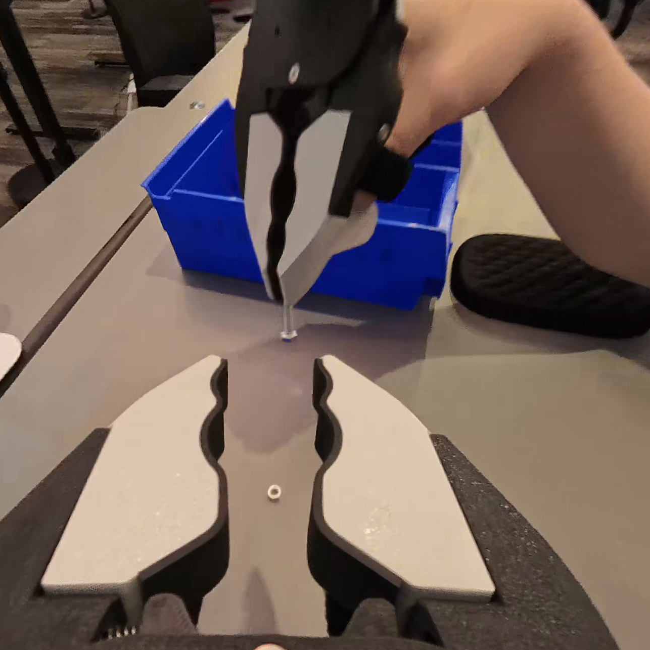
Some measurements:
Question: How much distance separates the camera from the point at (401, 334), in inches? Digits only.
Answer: 16.4

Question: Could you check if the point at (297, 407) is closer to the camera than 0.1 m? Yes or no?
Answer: no

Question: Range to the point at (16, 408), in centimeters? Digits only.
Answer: 32.5

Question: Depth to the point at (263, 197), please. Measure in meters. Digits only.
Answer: 0.224

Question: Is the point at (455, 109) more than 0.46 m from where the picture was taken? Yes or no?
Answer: no

